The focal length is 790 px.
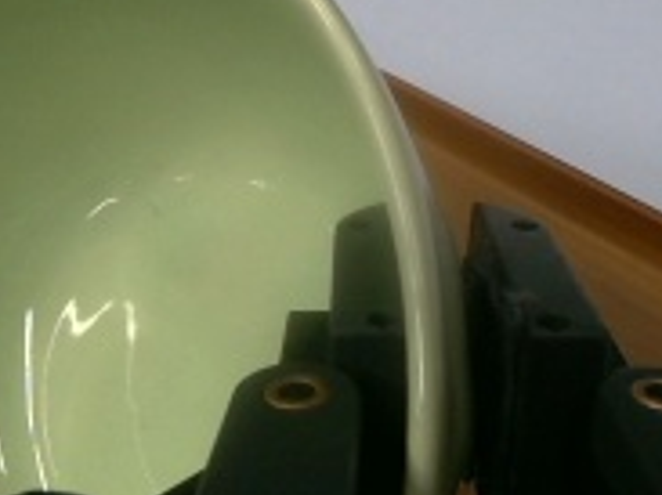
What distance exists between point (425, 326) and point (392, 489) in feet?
0.053

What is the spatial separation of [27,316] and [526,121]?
14.1 cm

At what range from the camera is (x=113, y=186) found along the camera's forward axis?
0.589 ft

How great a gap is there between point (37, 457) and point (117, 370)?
27 mm

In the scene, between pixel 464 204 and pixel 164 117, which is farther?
pixel 464 204

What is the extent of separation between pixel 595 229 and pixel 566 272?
11.1 centimetres

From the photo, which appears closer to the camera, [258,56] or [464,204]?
[258,56]

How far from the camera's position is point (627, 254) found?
0.609ft

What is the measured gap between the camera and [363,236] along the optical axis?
97mm

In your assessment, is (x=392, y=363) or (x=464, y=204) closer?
(x=392, y=363)

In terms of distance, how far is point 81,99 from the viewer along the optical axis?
16.9 cm

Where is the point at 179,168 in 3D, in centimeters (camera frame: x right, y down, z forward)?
(-3.3, -1.7, 17.3)

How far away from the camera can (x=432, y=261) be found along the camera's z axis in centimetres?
8.1

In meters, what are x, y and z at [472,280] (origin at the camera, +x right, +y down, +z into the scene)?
(0.017, 0.004, 0.096)

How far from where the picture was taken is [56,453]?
179 millimetres

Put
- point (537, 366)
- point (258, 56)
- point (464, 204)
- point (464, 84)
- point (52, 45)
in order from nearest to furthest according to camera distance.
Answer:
point (537, 366) < point (258, 56) < point (52, 45) < point (464, 204) < point (464, 84)

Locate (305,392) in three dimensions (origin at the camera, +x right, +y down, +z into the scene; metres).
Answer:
(-0.002, 0.014, 0.075)

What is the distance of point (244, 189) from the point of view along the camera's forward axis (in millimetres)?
167

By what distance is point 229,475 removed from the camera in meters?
0.063

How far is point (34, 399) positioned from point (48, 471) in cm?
1.7

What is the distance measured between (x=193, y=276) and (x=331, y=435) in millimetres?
110

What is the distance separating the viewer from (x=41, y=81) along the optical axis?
167 millimetres

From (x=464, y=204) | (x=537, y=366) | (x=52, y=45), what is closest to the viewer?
(x=537, y=366)
